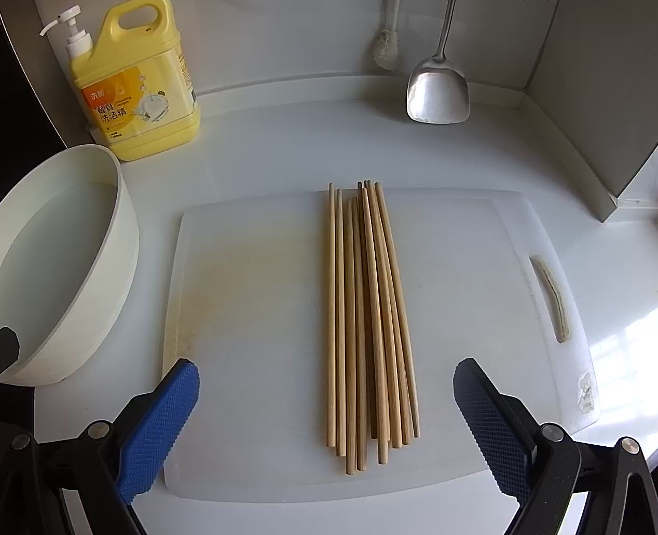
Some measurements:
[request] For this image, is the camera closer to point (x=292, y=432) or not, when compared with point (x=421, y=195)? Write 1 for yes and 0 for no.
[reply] 1
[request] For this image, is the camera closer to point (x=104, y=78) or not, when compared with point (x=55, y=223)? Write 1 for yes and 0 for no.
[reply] 1
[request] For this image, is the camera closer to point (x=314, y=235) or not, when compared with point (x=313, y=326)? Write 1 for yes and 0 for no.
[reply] 0
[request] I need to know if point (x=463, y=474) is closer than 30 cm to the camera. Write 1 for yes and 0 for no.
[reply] 1
